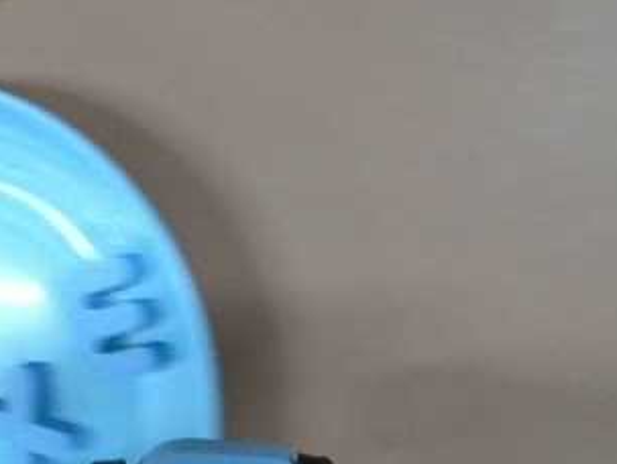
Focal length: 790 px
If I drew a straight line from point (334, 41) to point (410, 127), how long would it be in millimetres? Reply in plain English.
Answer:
Point (334, 41) and point (410, 127) are 35 mm apart.
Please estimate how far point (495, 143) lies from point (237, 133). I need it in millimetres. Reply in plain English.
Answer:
As the crow flies, point (495, 143) to point (237, 133) is 78 mm.
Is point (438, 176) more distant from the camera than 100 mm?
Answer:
yes
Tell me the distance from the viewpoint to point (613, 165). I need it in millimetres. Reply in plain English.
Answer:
Point (613, 165) appears at a camera distance of 228 mm.
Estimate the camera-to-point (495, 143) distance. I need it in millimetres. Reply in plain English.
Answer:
The depth of point (495, 143) is 233 mm.
